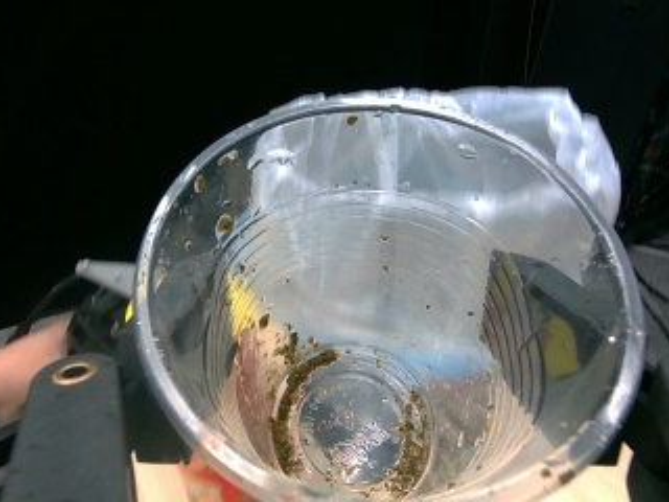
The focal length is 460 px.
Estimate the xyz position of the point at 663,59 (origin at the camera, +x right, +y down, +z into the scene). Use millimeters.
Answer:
(984, -573, 1388)

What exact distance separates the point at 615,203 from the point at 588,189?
4.0 cm

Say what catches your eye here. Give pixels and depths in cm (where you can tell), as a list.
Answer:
- pale bin liner [544,126]: 33.1 cm
- cup [387,304]

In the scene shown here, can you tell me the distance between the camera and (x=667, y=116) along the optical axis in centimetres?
177.3

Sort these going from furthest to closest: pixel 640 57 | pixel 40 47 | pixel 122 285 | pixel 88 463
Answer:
pixel 640 57
pixel 40 47
pixel 122 285
pixel 88 463

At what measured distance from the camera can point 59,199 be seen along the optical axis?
1.082 m

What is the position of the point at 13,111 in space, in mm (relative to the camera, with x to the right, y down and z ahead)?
(-693, -301, 948)

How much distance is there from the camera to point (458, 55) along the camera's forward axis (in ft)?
5.120

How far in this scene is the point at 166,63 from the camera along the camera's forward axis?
3.573ft

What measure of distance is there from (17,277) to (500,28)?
5.161 feet

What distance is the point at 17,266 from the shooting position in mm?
1091

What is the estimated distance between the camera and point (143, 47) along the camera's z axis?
1044 millimetres

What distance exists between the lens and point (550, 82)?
1.475 metres

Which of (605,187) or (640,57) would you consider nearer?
(605,187)

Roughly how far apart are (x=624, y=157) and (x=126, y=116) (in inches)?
61.26

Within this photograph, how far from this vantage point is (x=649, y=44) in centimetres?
137.1

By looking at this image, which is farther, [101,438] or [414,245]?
[414,245]

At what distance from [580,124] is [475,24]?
1381 mm
